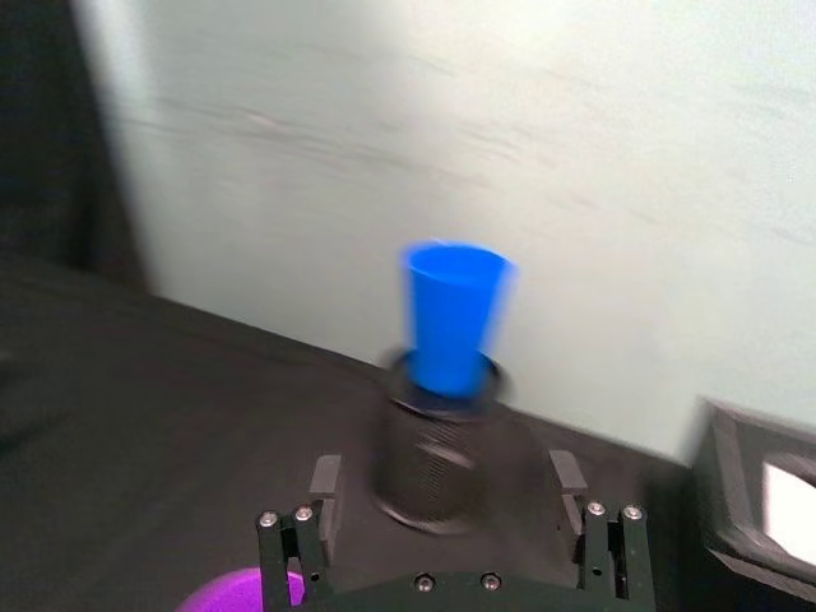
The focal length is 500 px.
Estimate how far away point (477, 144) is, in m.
0.684
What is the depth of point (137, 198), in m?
0.989
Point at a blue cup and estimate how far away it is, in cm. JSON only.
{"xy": [440, 356], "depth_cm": 30.1}
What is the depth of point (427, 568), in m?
0.310
